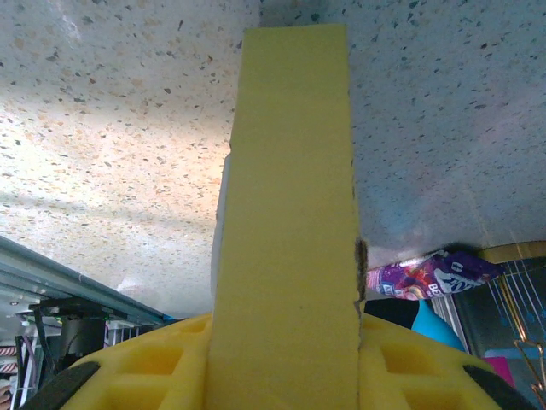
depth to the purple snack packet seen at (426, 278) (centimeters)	43.9
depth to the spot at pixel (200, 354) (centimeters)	6.6
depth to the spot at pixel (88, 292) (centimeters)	43.2
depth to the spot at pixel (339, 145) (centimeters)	7.7
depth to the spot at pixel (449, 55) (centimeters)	12.8
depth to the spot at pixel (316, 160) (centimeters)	7.6
